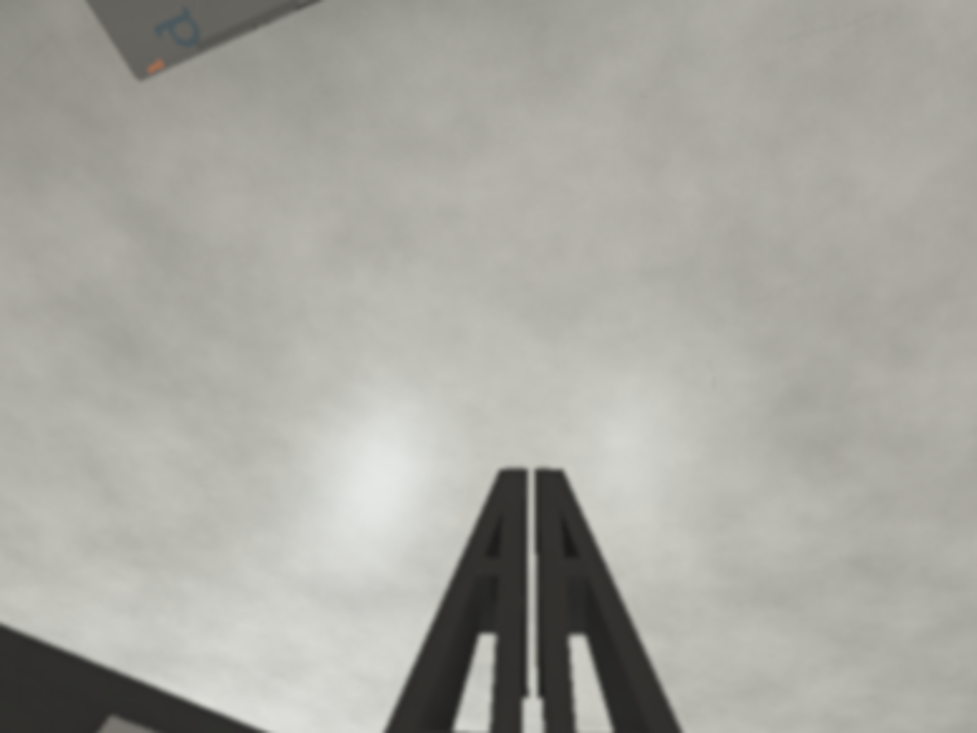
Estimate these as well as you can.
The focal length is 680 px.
What is the separation between the fingertips and point (338,227)? Say it as you would aloud.
eighteen centimetres
find the forward offset of point (532,311) from the fingertips along the approach axis
Say it as you would aloud.
sixteen centimetres
Can you confirm the jaws are lined up with point (532,311) to within 1.9 centimetres? (yes/no)
no
